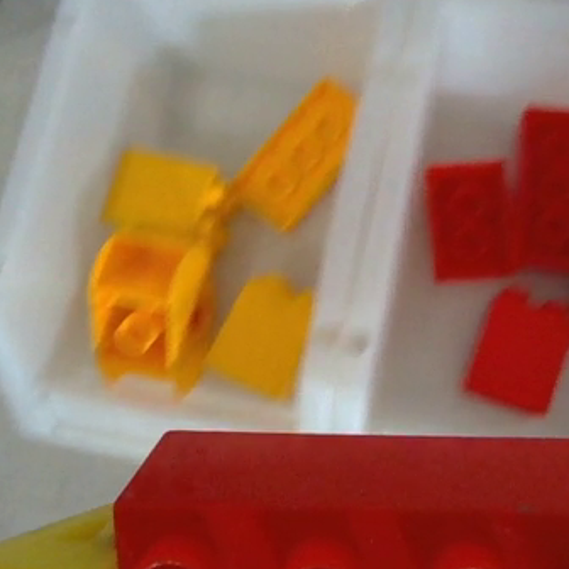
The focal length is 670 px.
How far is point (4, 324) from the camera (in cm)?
21.8
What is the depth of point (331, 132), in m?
0.284
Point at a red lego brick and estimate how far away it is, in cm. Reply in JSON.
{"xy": [300, 564], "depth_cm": 7.1}
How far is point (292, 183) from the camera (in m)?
0.280
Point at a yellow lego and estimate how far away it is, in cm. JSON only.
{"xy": [254, 353], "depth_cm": 25.1}
